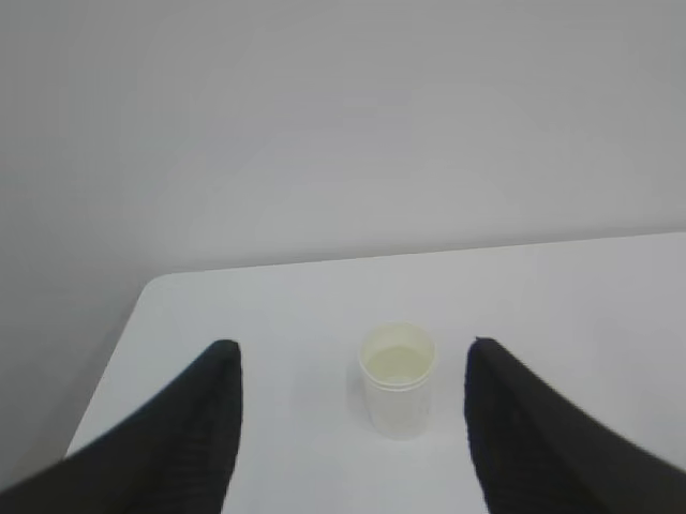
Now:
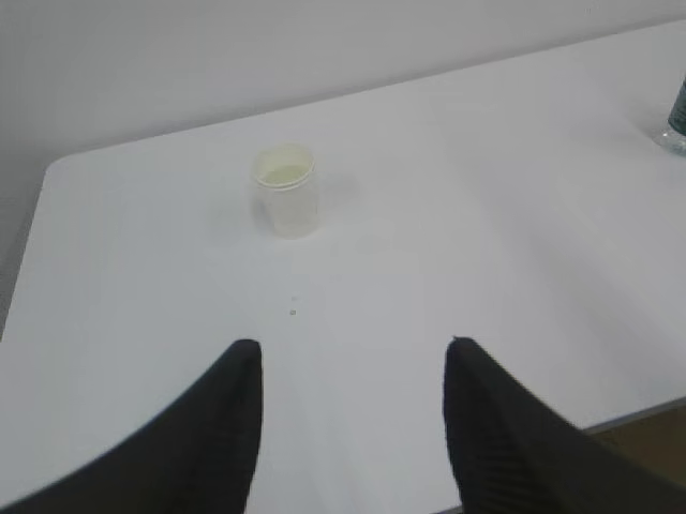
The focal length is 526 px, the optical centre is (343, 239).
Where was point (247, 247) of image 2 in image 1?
[335, 441]
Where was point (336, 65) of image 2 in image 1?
[465, 217]
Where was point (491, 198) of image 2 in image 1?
[665, 435]
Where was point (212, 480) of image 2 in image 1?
on the gripper
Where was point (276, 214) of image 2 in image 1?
[377, 411]
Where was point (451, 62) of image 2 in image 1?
[603, 226]
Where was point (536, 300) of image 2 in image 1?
out of view
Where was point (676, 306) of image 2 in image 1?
out of view
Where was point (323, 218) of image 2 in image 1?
[433, 417]
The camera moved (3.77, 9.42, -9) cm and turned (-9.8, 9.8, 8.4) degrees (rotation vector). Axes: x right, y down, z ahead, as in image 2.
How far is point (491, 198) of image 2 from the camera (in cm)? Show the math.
In image 1: (665, 435)
Lens distortion: small
With the camera's turn undone = (665, 435) rotated by (9.8, -9.8, -8.4) degrees = (558, 290)
Parallax in y = 290 - 198 = 92 px
Pixels from centre = 290 - 239 = 51 px
Depth = (focal length * move down - pixels from centre * move ahead) / parallax = (526 * 9.42 - 51 * (-9)) / 92 = (4954.92 - (-459)) / 92 = 5413.92 / 92 = 58.8 cm
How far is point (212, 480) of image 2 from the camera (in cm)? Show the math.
In image 1: it moves with the camera, so can't triangulate
Depth ~ 8.4 cm
